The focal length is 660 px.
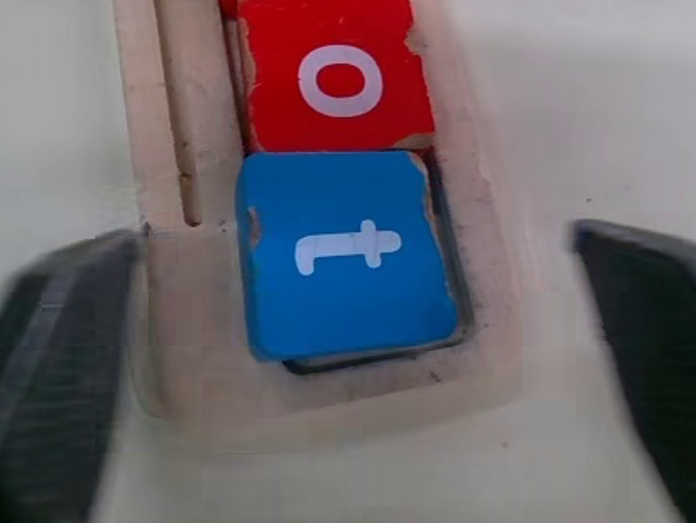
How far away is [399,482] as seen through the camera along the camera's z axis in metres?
0.10

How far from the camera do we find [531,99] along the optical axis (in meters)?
0.13

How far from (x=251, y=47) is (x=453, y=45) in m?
0.04

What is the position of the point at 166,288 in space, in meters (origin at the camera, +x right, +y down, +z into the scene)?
(-0.028, 0.004, 0.099)

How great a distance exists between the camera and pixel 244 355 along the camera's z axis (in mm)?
99

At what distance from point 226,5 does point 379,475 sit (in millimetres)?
81

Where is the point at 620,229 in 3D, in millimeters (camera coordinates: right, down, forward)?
(39, -5, 98)

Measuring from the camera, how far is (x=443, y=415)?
10.7 cm

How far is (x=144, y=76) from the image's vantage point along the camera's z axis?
107 mm

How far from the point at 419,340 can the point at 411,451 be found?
0.02 meters

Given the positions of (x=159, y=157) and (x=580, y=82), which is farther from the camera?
(x=580, y=82)

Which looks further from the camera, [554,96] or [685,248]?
[554,96]

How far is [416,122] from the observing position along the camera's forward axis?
10.6 cm

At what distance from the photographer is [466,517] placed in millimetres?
104

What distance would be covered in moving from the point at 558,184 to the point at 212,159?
63 mm

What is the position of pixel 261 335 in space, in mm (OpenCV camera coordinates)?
(-12, 10, 91)

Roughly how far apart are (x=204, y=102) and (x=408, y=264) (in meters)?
0.04

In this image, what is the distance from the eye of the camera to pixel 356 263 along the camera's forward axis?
9.7 cm

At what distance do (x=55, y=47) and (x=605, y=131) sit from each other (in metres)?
0.10

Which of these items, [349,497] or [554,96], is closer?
[349,497]

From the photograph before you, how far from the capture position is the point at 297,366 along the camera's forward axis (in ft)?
0.33
